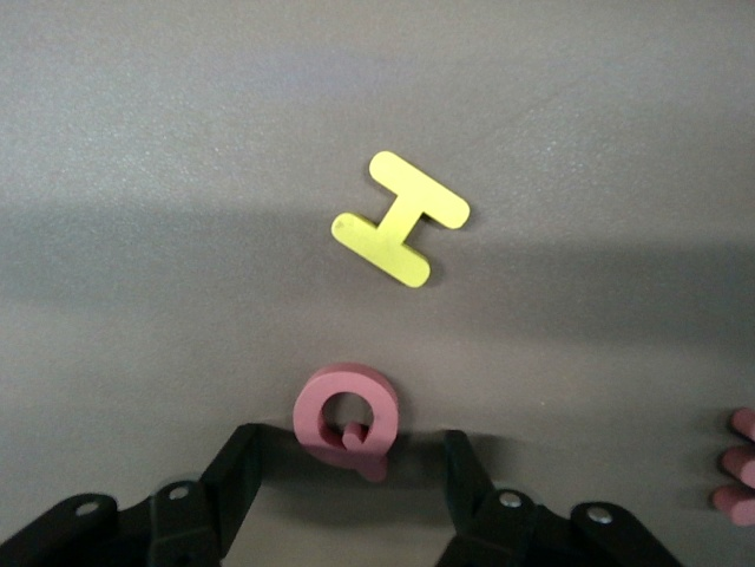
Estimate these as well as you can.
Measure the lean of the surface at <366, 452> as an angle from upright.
88 deg
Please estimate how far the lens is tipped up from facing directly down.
9 deg
